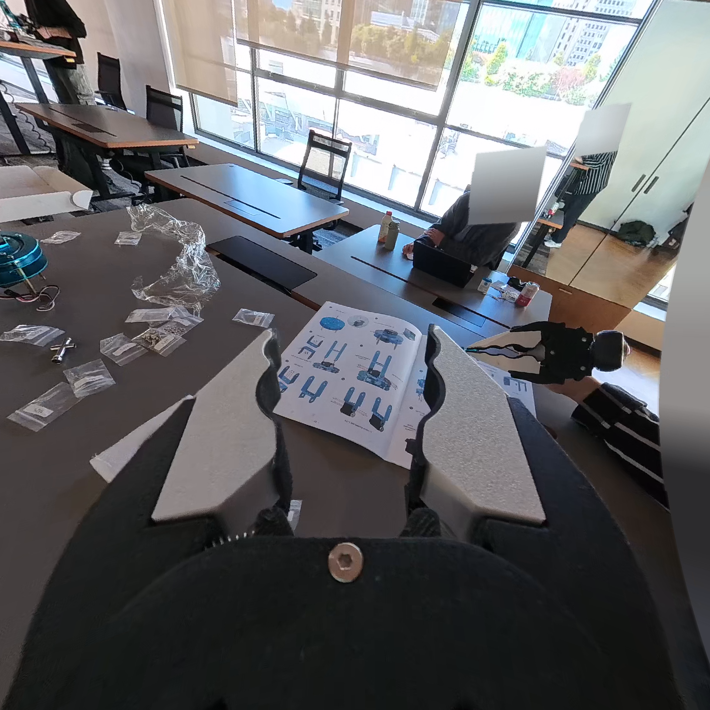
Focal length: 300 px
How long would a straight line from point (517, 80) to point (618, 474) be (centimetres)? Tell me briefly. About 335.9 cm apart.
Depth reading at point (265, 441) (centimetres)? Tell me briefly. That's 7.7 cm.
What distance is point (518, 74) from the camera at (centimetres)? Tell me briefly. The camera is 246.8 cm from point (518, 74).
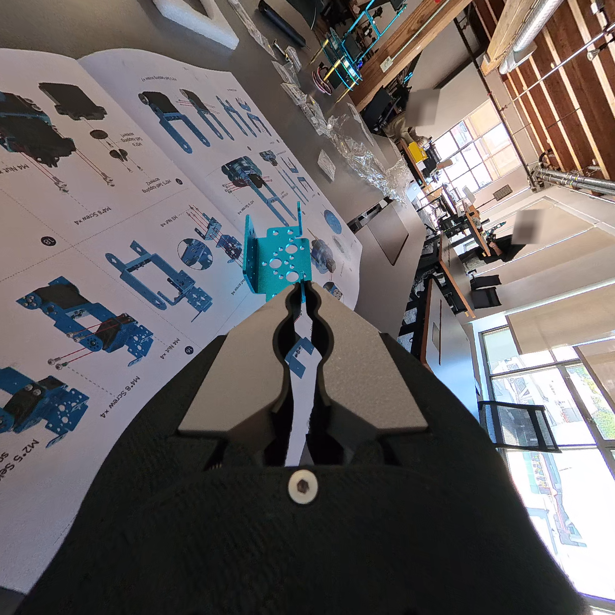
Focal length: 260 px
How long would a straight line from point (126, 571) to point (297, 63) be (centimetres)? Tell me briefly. About 72.6 cm apart.
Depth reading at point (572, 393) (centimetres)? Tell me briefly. That's 307.8 cm.
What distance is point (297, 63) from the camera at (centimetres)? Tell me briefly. The camera is 52.7 cm from point (297, 63).
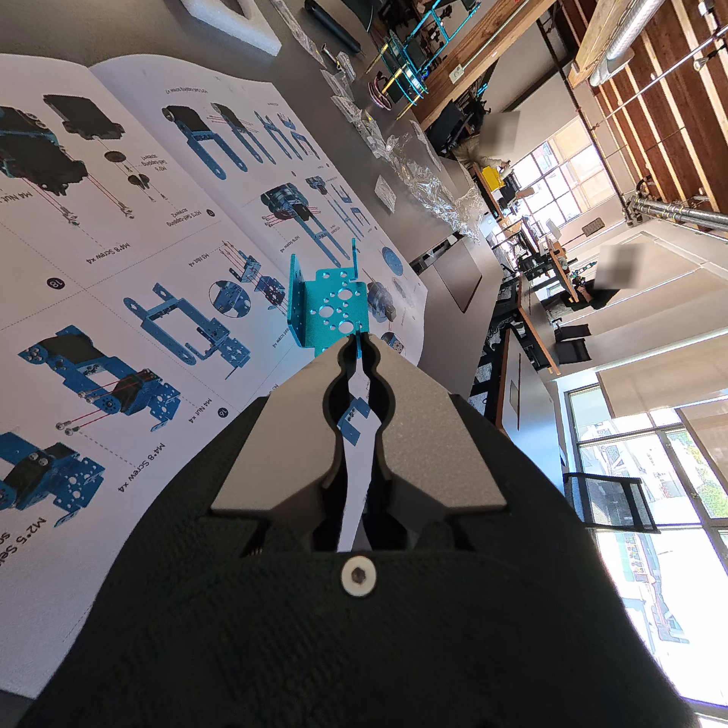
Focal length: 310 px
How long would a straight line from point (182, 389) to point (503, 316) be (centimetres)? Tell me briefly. About 420.8 cm apart.
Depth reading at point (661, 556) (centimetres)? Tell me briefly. That's 257.5 cm.
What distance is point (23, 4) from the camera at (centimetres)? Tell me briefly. The camera is 16.0 cm from point (23, 4).
